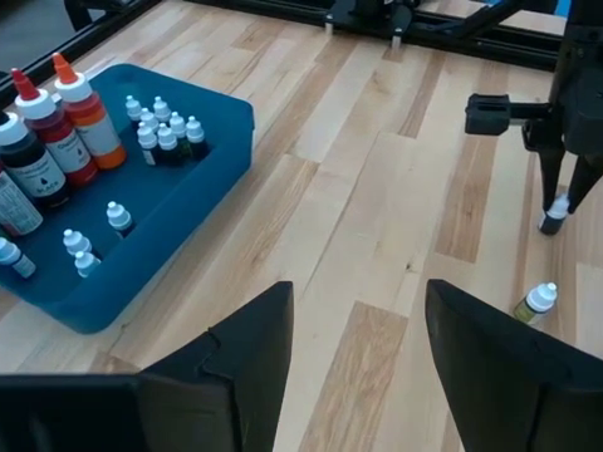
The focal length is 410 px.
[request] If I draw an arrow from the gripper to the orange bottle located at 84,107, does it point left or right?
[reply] left
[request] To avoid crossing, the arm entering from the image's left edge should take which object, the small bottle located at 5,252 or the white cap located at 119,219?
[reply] the small bottle
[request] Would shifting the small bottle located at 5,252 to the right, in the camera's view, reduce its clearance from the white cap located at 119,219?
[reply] yes
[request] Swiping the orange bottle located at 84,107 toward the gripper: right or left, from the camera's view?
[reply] right
